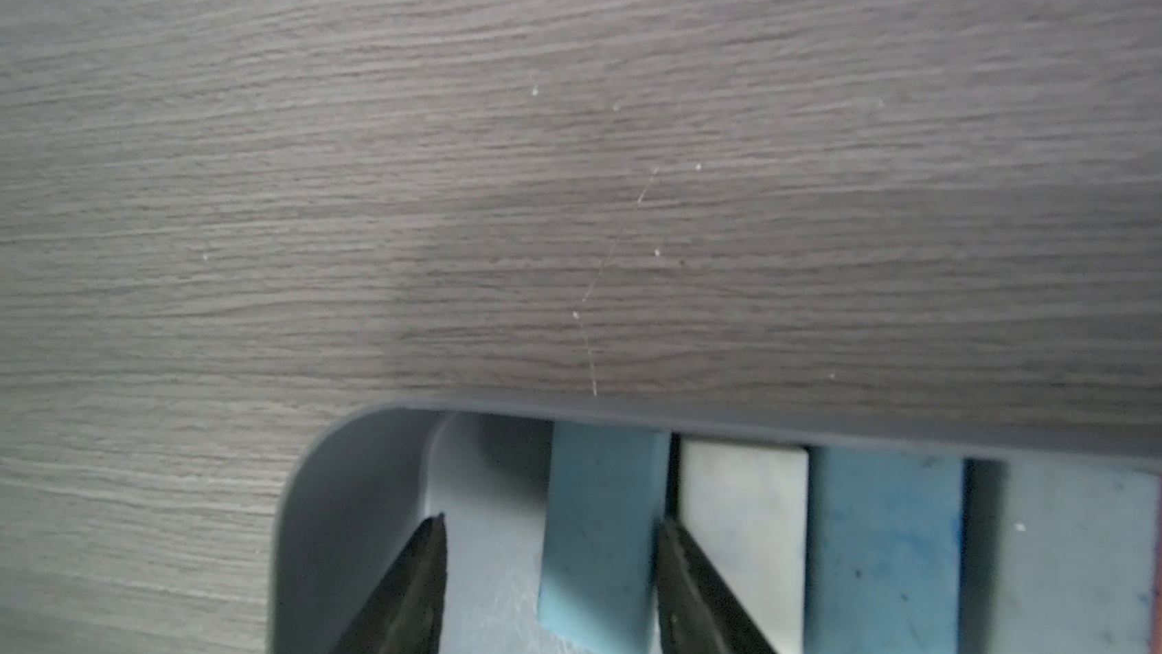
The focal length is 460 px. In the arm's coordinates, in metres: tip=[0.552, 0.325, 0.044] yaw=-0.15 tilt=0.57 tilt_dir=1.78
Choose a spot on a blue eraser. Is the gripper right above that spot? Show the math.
Blue eraser: at (597, 538)
Spot straight below the gripper: (566, 538)
Gap right in the image ≈ 0.006 m
Gap up in the image ≈ 0.001 m
Image right, in the arm's axes = (cos(yaw), sin(yaw)) = (cos(-0.15), sin(-0.15)) = (0.989, -0.149)
Image up, in the arm's axes = (-sin(yaw), cos(yaw)) = (0.149, 0.989)
Move = gap right · image right + gap up · image up = 0.006 · (0.989, -0.149) + 0.001 · (0.149, 0.989) = (0.006, 0.000) m
Target = tip + move = (0.552, 0.325) + (0.006, 0.000) = (0.558, 0.325) m
Length of the move = √(0.006² + 0.000²) = 0.006 m
Lined up (within 0.02 m)? 0.006 < 0.02, so yes
